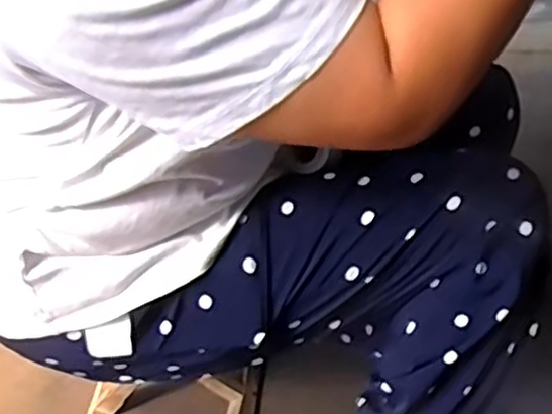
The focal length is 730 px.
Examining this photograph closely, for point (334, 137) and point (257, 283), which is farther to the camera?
point (257, 283)

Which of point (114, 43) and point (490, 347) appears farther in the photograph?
point (490, 347)

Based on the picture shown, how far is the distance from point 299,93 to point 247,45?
0.044 metres

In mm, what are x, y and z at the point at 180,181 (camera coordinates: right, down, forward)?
(-76, -20, 586)

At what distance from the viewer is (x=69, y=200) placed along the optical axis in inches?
22.53

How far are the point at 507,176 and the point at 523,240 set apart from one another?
6.0 cm

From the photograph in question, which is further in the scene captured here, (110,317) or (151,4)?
(110,317)

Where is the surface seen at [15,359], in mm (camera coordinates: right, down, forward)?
(-392, 232, 1106)

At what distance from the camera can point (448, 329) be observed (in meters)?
0.642

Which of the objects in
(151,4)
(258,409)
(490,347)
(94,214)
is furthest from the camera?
(258,409)

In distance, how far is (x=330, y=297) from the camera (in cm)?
64.7

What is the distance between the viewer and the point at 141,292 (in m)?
0.629

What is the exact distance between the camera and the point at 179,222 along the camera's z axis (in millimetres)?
605

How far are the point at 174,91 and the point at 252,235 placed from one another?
0.703 ft

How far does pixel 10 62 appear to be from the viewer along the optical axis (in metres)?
0.463

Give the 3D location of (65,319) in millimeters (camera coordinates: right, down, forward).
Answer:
(-183, 99, 637)

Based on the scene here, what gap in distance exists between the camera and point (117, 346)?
0.646m

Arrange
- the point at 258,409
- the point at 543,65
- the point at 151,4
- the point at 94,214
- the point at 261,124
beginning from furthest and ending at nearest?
1. the point at 543,65
2. the point at 258,409
3. the point at 94,214
4. the point at 261,124
5. the point at 151,4

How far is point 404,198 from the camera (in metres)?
0.637

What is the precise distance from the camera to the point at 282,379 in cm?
103.8

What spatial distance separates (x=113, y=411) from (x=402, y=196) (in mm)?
580

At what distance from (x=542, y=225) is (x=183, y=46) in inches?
14.47

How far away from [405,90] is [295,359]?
25.83 inches
